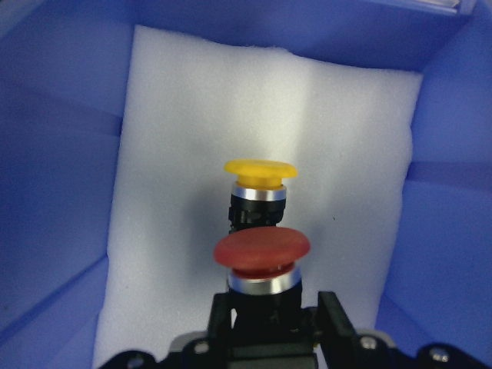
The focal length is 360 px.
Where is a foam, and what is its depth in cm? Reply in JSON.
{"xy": [209, 104], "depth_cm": 20.9}
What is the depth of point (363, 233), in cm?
21.9
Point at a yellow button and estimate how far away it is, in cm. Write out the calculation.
Pixel: (257, 173)
Endpoints: (236, 174), (297, 174)
Size in pixels = 297 - 236 = 61 px
Actual size ≈ 3.2 cm
Distance = focal length × actual size / size in pixels = 360 × 3.2 / 61 = 18.9 cm
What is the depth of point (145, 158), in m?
0.211
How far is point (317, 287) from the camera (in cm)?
22.1
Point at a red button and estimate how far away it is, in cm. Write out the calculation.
Pixel: (258, 250)
Endpoints: (214, 250), (308, 250)
Size in pixels = 308 - 214 = 94 px
Actual size ≈ 4.1 cm
Distance = focal length × actual size / size in pixels = 360 × 4.1 / 94 = 15.7 cm
